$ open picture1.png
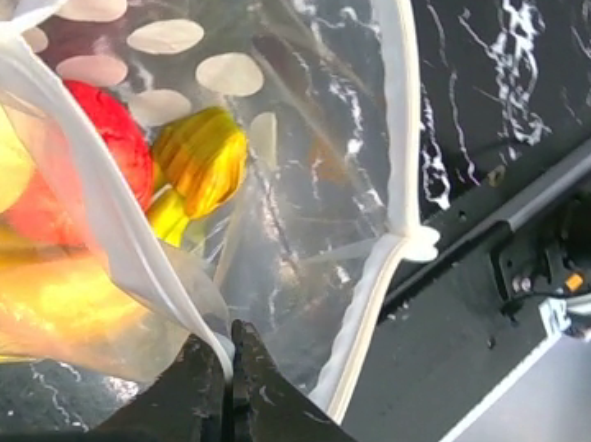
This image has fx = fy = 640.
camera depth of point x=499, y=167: 0.52m
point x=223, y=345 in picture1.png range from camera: 0.12m
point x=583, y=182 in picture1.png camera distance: 0.57m
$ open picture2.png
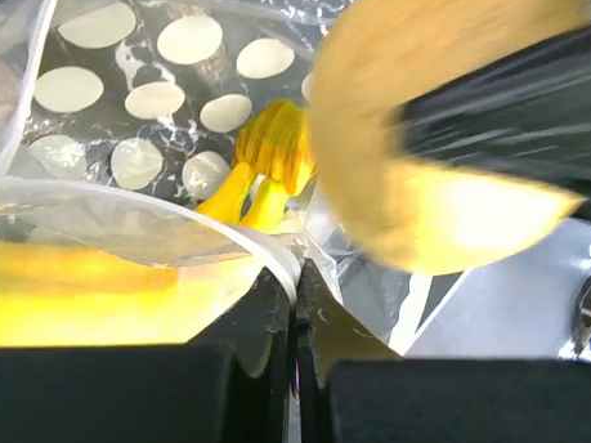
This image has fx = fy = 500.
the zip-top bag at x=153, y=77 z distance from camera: 0.25m
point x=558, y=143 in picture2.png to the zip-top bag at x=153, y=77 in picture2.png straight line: 0.21m
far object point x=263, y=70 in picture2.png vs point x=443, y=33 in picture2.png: point x=263, y=70 in picture2.png
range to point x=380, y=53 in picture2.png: 0.11m
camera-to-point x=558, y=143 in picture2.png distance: 0.09m
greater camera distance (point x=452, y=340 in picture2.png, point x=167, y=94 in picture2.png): point x=452, y=340 in picture2.png
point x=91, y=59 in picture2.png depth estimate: 0.23m
